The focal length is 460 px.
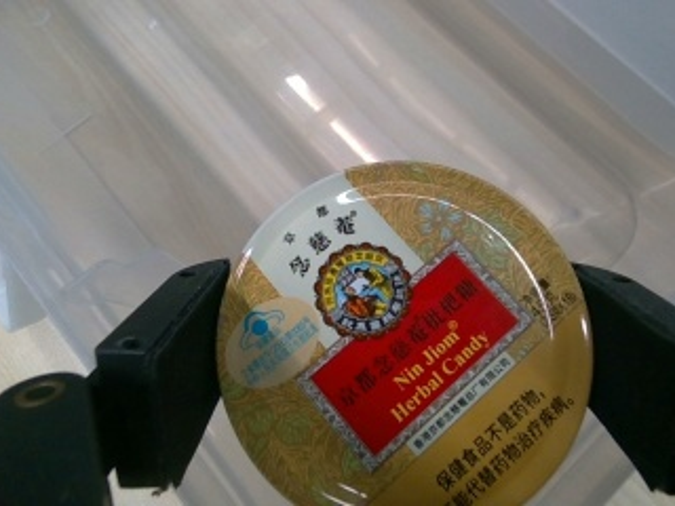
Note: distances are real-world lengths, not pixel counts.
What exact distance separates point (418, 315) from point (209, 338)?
0.036m

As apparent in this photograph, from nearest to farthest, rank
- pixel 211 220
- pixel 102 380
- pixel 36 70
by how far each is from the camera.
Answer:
pixel 102 380 < pixel 211 220 < pixel 36 70

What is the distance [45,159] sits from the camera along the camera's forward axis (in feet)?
0.716

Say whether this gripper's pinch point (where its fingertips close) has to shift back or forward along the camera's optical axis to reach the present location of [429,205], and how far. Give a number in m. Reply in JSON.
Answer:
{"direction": "back", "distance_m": 0.034}

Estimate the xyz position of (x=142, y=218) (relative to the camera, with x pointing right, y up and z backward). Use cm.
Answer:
(-8.8, 1.6, -20.9)

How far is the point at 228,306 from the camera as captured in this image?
0.250 feet

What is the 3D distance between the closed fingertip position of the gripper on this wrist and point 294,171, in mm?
113

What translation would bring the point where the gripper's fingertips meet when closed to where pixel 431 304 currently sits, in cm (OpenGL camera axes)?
(0.3, -0.2, 3.8)

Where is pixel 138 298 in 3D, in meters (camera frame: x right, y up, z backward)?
(-0.086, -0.020, -0.200)

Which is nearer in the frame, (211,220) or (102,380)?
(102,380)

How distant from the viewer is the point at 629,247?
0.196 metres

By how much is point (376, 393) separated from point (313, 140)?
0.533ft

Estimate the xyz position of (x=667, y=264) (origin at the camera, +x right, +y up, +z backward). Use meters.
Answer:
(0.143, -0.005, -0.194)

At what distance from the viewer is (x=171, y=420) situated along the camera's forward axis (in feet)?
0.219

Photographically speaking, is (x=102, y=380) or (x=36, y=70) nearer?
(x=102, y=380)

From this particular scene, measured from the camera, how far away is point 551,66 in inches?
8.58

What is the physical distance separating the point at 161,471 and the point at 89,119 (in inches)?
8.10

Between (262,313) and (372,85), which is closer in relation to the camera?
(262,313)

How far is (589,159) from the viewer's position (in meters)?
0.206

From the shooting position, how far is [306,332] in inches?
2.91

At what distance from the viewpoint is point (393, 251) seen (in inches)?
3.00

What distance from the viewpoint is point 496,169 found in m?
0.207

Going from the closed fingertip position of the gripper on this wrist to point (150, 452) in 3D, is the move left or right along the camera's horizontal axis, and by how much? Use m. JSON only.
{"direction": "left", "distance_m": 0.038}

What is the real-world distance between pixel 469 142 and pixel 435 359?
16.1cm

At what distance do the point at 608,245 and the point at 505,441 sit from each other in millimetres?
161

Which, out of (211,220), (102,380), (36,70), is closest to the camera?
(102,380)
